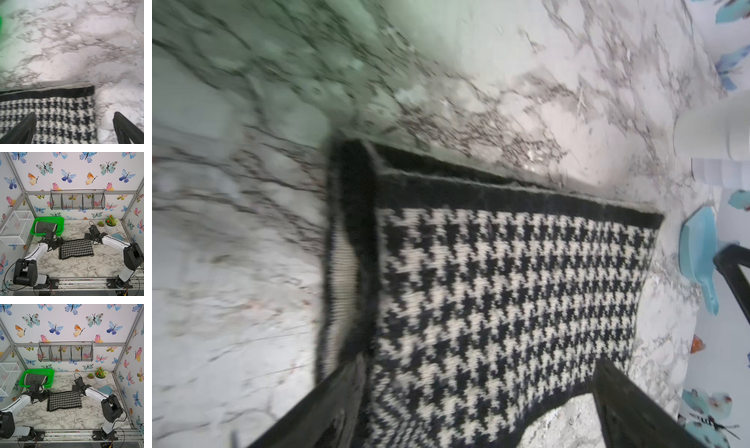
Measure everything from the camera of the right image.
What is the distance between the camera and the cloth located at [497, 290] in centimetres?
18.6 centimetres
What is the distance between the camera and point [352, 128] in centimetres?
15.3 centimetres
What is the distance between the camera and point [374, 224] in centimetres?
15.0 centimetres
